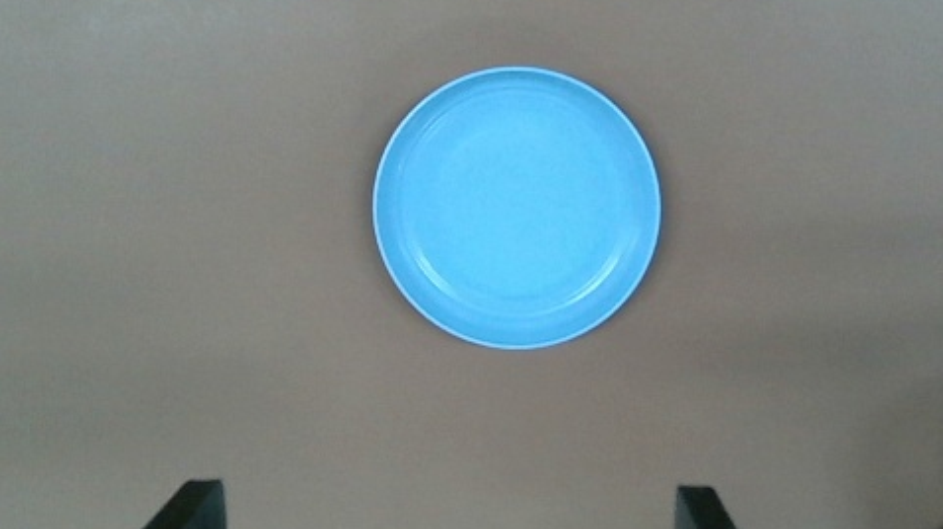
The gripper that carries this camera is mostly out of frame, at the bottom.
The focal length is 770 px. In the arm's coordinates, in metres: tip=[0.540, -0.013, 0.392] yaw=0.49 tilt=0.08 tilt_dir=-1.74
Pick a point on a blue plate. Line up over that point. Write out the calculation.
Blue plate: pixel (517, 192)
Where the gripper would land: (512, 215)
Gap right in the picture ≈ 0.004 m
Gap up in the picture ≈ 0.016 m
Picture right, in the arm's axes = (cos(yaw), sin(yaw)) = (cos(0.49), sin(0.49)) = (0.882, 0.471)
Picture up, in the arm's axes = (-sin(yaw), cos(yaw)) = (-0.471, 0.882)
Move = gap right × picture right + gap up × picture up = 0.004 × (0.882, 0.471) + 0.016 × (-0.471, 0.882) = (-0.004, 0.016) m
New position = tip + move = (0.540, -0.013) + (-0.004, 0.016) = (0.536, 0.003) m
Distance to move = √((-0.004)² + 0.016²) = 0.016 m
Lined up before the move (within 0.02 m)? 0.016 < 0.02, so yes
